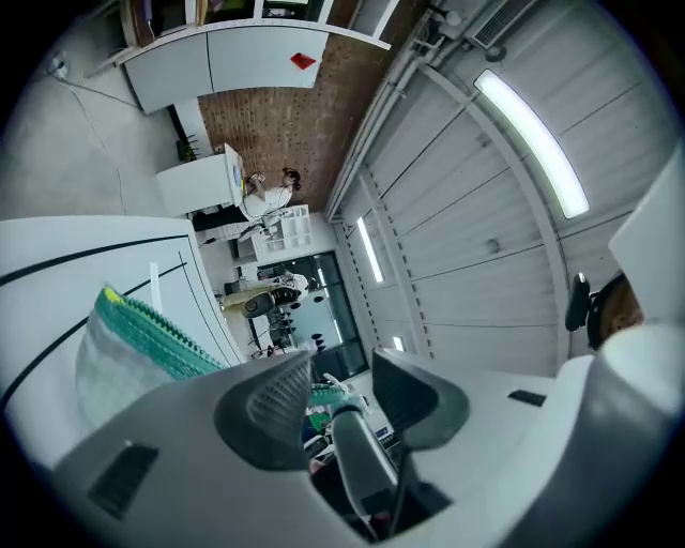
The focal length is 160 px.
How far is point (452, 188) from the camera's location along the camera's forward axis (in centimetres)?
149.2

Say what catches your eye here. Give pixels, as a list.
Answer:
- pouch (134, 341)

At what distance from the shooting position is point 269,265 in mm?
3885

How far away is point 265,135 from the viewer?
1.704m

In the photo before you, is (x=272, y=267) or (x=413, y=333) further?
(x=272, y=267)

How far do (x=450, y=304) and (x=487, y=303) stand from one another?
519mm

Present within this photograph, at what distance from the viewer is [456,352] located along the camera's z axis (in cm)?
186.5

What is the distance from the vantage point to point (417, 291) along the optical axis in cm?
239.7

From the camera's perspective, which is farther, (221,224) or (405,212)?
(405,212)

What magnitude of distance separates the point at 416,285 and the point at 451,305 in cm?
63.0

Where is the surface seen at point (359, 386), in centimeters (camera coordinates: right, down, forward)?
(41.7, 301.1, 372.2)

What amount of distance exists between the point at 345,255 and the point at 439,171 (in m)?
3.019

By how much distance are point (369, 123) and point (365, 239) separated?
1.779m

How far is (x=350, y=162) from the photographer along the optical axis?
246.5cm

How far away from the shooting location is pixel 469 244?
1.494 meters

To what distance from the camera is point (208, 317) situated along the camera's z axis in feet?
1.291

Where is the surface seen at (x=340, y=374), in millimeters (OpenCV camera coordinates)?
(-63, 2687, 3863)

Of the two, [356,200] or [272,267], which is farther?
[272,267]
